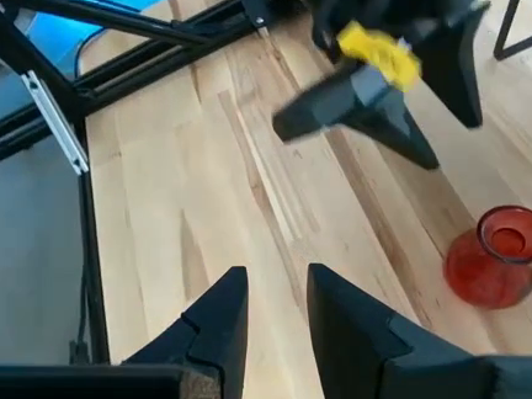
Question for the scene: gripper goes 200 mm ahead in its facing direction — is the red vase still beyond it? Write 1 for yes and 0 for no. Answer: 0
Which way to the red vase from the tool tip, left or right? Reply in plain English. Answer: Right, judging by the image.
